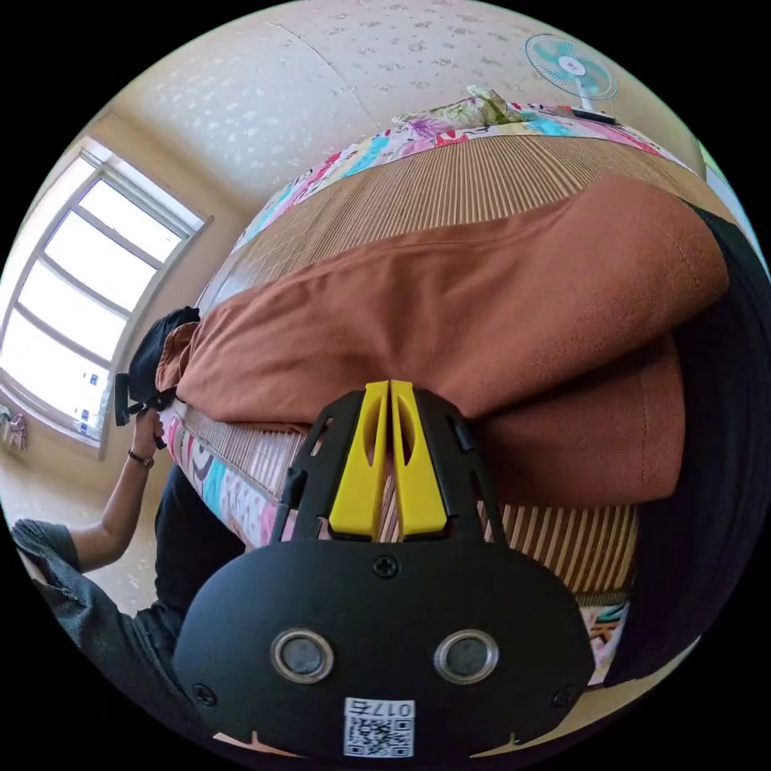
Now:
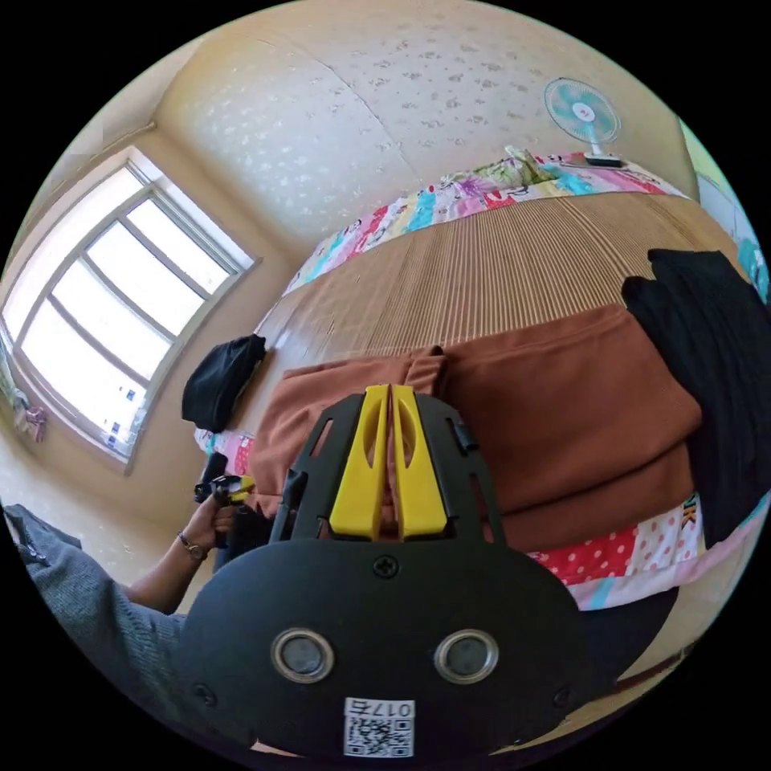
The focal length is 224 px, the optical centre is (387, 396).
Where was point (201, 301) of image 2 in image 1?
[154, 271]
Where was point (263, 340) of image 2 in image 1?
[196, 310]
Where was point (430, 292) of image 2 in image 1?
[335, 237]
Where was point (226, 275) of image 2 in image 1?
[177, 240]
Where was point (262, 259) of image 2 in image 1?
[212, 218]
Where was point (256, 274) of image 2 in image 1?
[207, 234]
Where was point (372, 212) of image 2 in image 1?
[324, 160]
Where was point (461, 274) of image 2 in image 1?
[373, 213]
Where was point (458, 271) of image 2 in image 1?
[371, 211]
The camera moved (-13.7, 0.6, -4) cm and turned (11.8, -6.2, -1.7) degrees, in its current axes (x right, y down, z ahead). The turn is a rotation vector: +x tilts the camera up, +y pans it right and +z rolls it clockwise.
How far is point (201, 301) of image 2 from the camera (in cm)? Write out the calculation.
In image 1: (154, 271)
Lens distortion: too large to triangulate
Estimated depth ~ 139.5 cm
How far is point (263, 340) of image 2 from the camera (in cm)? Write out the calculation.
In image 1: (196, 310)
Lens distortion: too large to triangulate
Estimated depth ~ 77.7 cm
